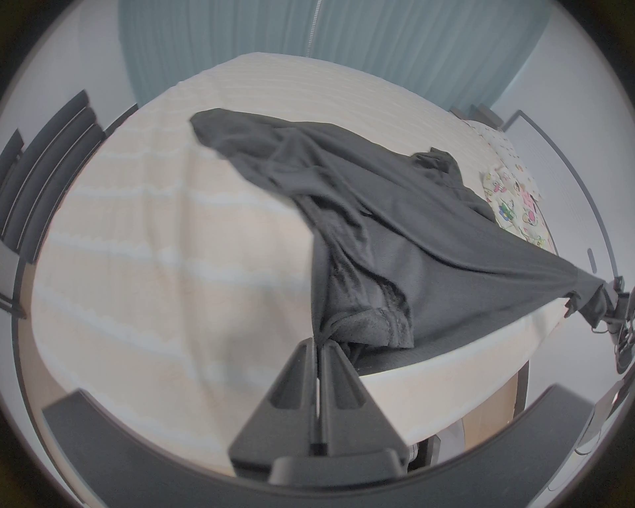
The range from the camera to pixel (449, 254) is 0.177 m.
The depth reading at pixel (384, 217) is 0.175 m.
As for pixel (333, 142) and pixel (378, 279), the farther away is pixel (333, 142).
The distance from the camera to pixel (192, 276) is 0.125 m.
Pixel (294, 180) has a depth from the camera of 0.167 m.
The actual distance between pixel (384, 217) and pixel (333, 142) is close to 0.121 m.
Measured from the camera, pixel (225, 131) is 0.177 m away.
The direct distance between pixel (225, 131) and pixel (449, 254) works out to 0.319 m.
